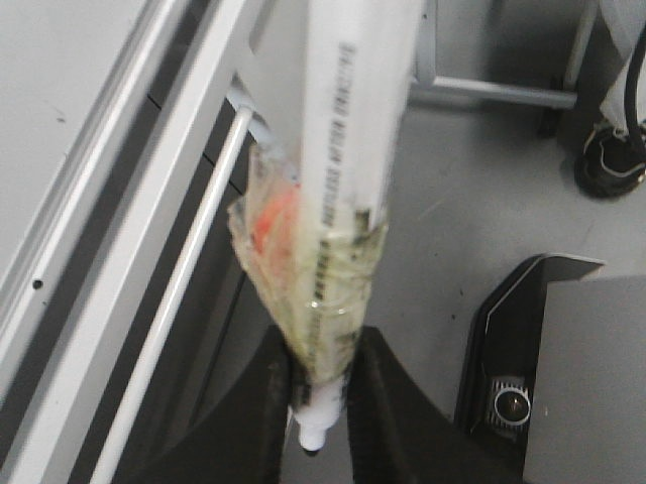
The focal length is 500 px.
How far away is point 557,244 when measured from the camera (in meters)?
0.91

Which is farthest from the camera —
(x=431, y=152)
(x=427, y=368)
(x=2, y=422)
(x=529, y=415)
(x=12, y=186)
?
(x=431, y=152)

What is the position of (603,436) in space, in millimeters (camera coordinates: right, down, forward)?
(286, 220, 515)

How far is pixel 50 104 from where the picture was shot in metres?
0.17

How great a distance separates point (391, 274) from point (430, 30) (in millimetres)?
435

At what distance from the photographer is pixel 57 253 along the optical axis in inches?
7.44

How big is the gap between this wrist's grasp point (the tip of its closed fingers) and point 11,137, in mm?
127

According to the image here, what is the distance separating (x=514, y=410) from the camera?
72.2cm

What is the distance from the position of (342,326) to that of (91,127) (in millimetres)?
146

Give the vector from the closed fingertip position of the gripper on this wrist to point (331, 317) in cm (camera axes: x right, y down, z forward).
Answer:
(0.2, -1.5, -2.3)

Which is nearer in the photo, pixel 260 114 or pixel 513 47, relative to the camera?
pixel 260 114

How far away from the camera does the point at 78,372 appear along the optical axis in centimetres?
22.2

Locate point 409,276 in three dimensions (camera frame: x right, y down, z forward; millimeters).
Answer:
(161, 104, 937)

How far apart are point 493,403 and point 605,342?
25.3 cm

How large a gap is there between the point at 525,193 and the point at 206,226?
79.9 cm

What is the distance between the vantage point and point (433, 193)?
97.9 cm

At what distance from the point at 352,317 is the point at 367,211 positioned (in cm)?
2.5

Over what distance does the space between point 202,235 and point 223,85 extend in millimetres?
86

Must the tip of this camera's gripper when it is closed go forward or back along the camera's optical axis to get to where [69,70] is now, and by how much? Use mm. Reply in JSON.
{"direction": "forward", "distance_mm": 62}

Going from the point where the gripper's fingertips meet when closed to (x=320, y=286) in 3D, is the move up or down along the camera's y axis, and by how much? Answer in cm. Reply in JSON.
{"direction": "up", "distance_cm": 2.1}

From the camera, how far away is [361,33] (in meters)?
0.06

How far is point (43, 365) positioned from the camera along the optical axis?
0.21 m

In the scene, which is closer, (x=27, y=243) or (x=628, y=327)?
(x=27, y=243)

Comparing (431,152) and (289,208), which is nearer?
(289,208)

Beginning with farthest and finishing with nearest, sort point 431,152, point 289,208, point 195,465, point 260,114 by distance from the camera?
point 431,152 > point 260,114 > point 289,208 > point 195,465

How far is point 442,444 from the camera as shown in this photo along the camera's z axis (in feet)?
0.23

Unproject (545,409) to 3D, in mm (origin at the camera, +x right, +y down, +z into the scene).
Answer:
(277, 235, 628)
